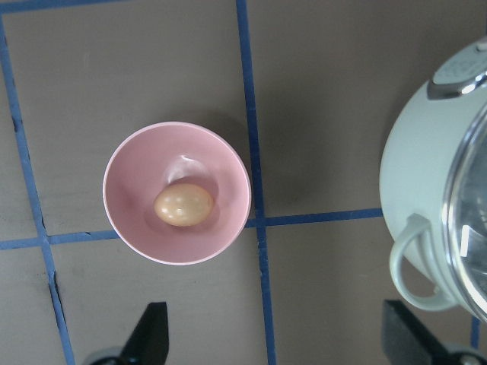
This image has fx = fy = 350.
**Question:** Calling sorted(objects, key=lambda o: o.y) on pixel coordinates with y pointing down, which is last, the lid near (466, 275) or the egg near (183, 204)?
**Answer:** The lid.

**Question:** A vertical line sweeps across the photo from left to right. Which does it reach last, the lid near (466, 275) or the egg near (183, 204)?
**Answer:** The lid.

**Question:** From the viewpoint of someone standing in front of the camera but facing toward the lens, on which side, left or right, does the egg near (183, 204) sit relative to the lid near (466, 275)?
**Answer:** Right.

